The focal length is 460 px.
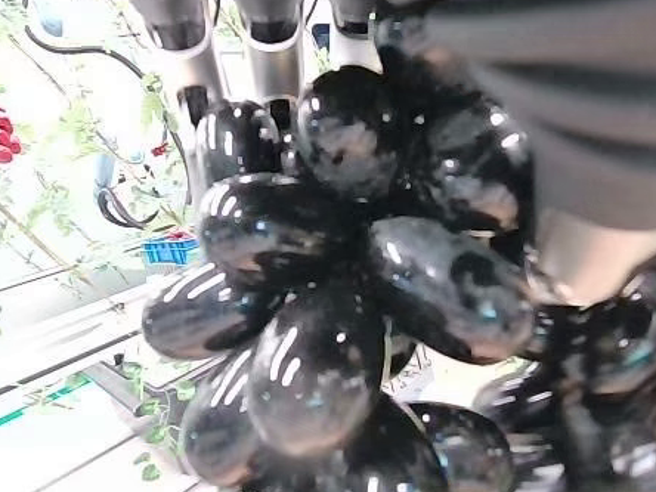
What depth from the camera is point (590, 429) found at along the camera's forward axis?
0.367 feet

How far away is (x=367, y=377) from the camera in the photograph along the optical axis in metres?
0.063

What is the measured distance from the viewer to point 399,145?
0.080 metres

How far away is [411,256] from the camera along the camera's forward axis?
6.9 cm

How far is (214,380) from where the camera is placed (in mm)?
76

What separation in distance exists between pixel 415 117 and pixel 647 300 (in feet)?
0.233

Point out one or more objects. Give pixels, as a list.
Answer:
- black grapes (347,352)

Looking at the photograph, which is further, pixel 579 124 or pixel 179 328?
pixel 179 328

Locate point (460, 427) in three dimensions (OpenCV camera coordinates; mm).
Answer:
(25, 34, 84)

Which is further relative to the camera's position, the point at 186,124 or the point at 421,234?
the point at 186,124

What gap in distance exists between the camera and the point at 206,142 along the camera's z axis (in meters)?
0.101

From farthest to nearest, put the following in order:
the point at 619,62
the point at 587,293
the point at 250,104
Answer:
the point at 250,104 > the point at 587,293 > the point at 619,62

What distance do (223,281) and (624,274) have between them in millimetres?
61

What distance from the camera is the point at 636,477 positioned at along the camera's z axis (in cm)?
10.4

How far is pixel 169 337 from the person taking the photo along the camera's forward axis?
8.2cm

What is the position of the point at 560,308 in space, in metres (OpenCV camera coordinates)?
(0.059, 0.016, 0.116)

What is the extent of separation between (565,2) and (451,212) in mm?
37
